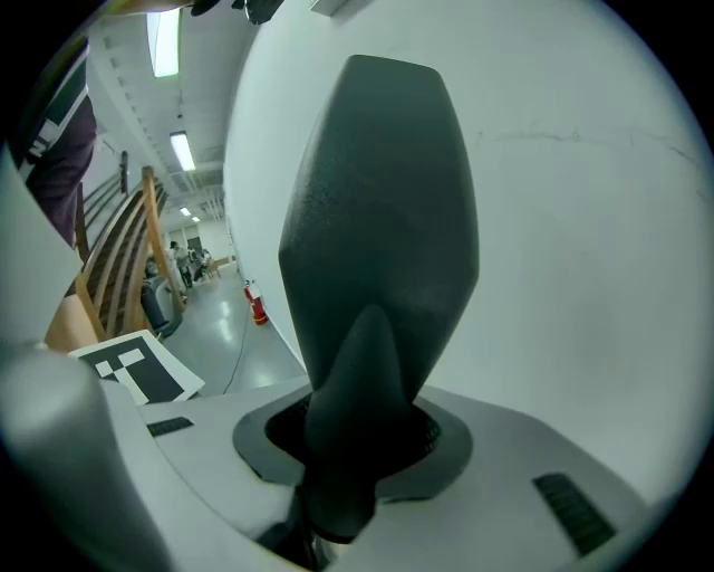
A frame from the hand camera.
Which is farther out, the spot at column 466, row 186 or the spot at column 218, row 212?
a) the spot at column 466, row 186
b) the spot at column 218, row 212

b

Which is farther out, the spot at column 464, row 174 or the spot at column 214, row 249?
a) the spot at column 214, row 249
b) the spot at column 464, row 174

a

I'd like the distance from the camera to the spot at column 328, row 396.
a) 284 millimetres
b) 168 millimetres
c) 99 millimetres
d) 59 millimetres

d

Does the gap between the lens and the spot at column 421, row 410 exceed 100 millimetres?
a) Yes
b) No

b

